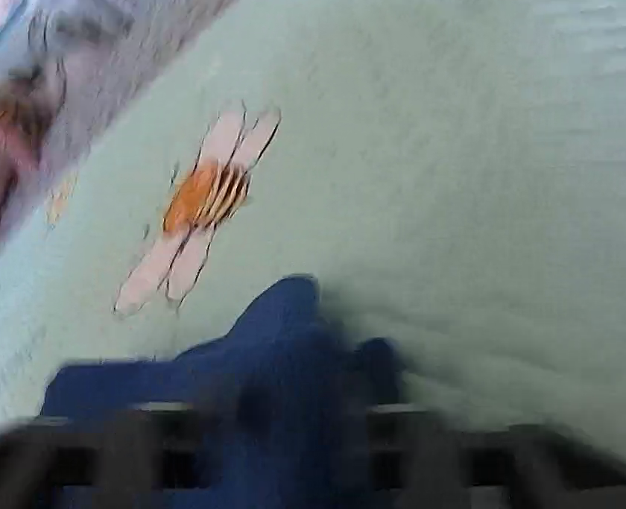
(1) State how much farther from the camera point (24, 253) is than point (436, 75).
Solution: 46.3 cm
(2) State how much farther from the camera point (246, 51) is than point (427, 39).
Solution: 21.6 cm
(3) State how much farther from the camera point (444, 384) is than point (302, 357).
Solution: 3.0 cm
